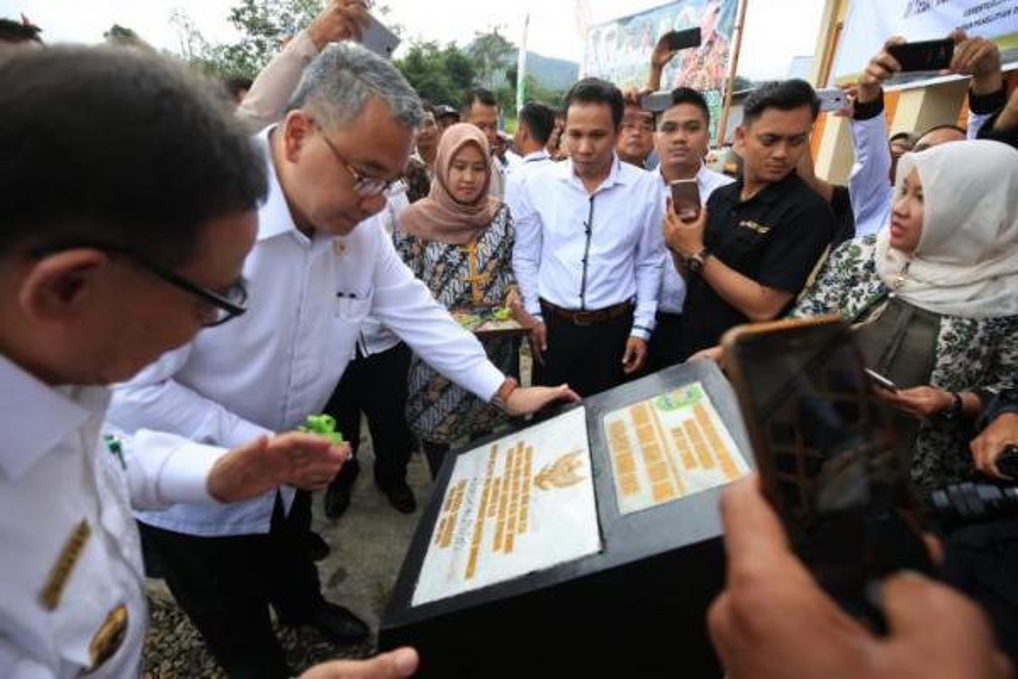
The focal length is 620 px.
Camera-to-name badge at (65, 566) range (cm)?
About 49 centimeters
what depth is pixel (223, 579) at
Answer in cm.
About 91 centimeters
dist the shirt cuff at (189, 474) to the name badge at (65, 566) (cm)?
About 22 centimeters
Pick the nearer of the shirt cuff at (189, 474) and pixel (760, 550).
Pixel (760, 550)
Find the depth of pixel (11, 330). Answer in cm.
About 43 centimeters
